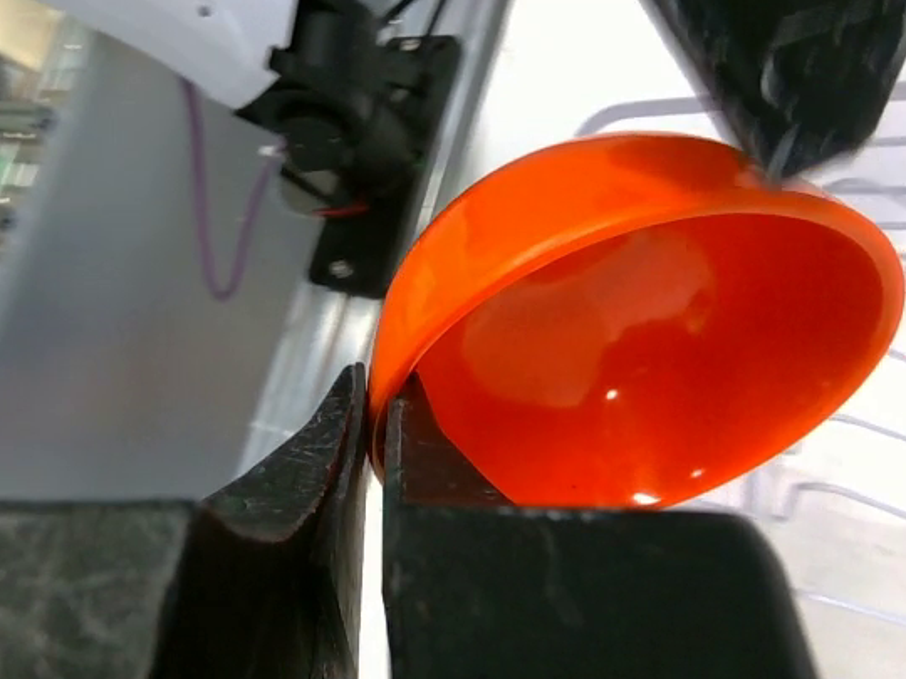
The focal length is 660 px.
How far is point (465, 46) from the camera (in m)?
0.478
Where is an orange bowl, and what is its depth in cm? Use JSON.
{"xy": [624, 321], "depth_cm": 18.0}
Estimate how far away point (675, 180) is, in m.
0.105
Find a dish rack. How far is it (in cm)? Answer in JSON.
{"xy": [841, 505], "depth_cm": 29.9}
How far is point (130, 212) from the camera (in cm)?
61.4
